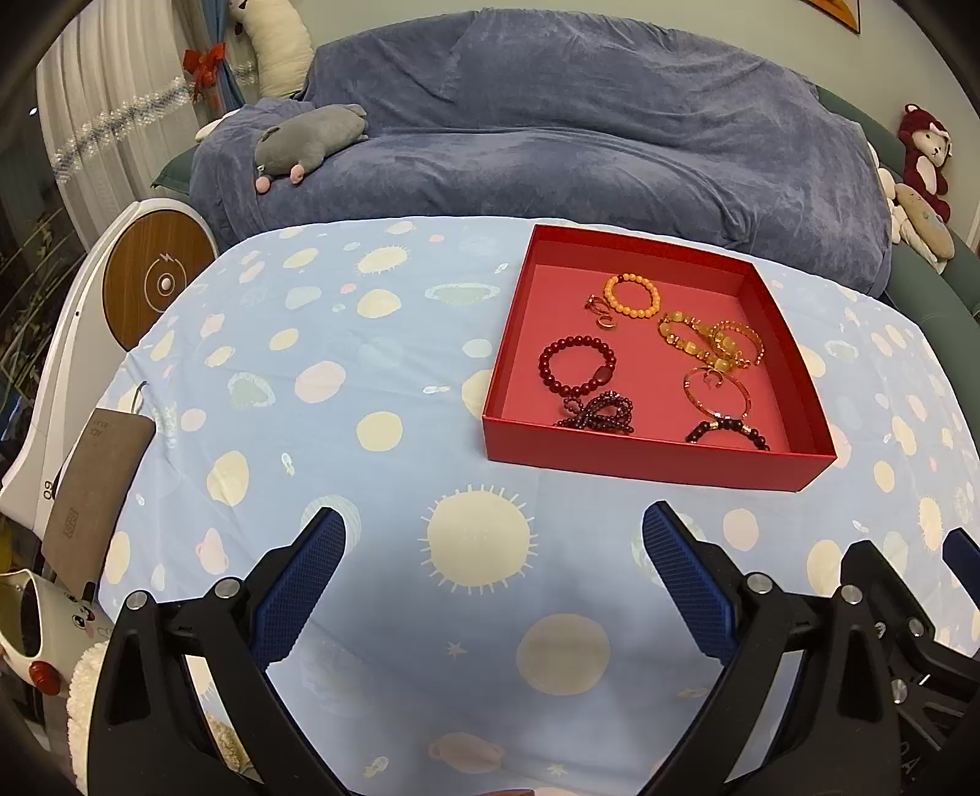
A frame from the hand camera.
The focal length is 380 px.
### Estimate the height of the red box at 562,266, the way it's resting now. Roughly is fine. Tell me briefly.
It stands 0.05m high.

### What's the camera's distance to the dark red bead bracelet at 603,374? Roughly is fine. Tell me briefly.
Estimated at 0.28m.

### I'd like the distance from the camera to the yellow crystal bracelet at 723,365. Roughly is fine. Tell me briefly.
The yellow crystal bracelet at 723,365 sits about 0.28m away.

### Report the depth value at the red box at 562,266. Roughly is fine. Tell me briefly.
0.38m, roughly.

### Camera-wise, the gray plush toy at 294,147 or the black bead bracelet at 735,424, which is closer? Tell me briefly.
That would be the black bead bracelet.

